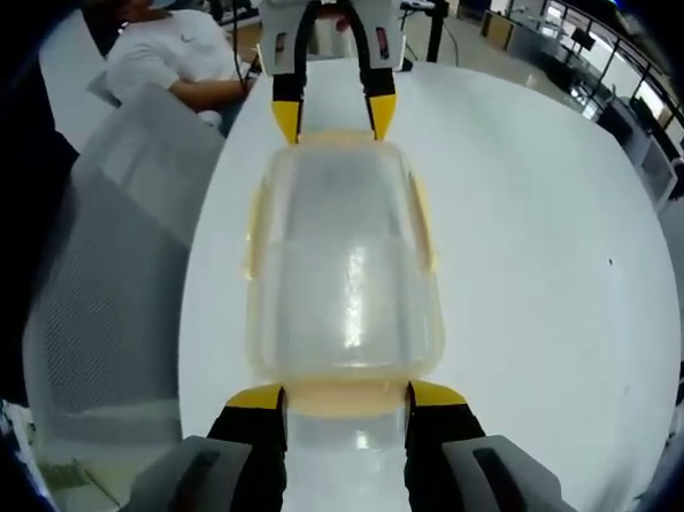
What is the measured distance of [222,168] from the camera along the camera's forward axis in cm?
28.6

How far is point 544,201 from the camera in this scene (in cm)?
24.1

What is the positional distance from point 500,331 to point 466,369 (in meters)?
0.051

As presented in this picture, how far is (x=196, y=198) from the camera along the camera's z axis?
0.897 ft

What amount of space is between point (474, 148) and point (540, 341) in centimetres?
25.8

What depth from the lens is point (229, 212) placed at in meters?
0.256

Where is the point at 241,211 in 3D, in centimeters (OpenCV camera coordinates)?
(-11.2, -5.1, 25.4)

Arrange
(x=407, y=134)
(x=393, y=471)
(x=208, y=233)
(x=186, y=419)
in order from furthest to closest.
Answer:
(x=407, y=134)
(x=208, y=233)
(x=186, y=419)
(x=393, y=471)

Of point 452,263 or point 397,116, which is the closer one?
point 452,263

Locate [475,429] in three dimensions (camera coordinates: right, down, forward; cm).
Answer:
(4.6, 5.9, 5.7)

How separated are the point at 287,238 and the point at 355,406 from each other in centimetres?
13.2

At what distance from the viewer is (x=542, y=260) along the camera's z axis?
0.211m

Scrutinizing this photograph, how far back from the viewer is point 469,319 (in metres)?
0.195

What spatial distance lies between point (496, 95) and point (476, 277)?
16.85 inches

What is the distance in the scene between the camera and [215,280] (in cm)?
22.6

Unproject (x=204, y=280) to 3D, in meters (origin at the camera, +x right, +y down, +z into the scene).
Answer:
(-0.146, 0.025, 0.227)

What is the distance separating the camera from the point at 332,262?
6.96 inches

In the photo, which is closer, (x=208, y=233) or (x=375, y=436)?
(x=375, y=436)

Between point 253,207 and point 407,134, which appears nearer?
point 253,207

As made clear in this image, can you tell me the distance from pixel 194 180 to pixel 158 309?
171 mm

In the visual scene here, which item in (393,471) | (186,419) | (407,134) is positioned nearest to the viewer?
(393,471)

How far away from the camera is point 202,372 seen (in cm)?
19.1

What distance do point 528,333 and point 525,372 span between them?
4.0cm
